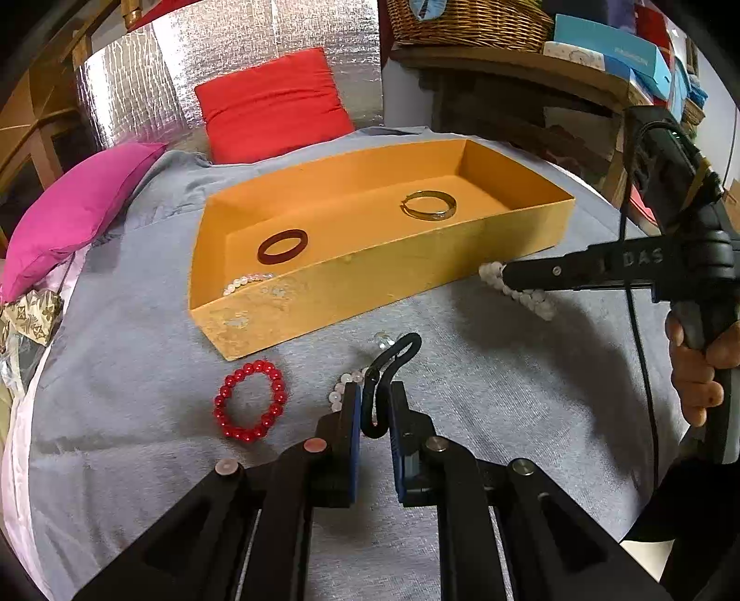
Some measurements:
Camera distance of the spot at (x=417, y=259), in cm? Leave out the unit. 20.0
The spot at (x=455, y=286) — depth, in cm? Leave out the unit. 23.4
Checking: how far is the spot at (x=572, y=196) from my camera right now, in cm? Leave out the unit. 22.2
Between the spot at (x=572, y=196) and the spot at (x=504, y=352), what's the distance, in cm? Leave out the unit. 19.3
Give me the depth of the spot at (x=504, y=352). Answer in cm. Leave out the unit. 19.0
Is the spot at (x=276, y=257) less than 10 centimetres out from the lens? True or false? false
Is the spot at (x=255, y=402) farther from the camera than the spot at (x=356, y=189), or is it the other way around? spot at (x=356, y=189)
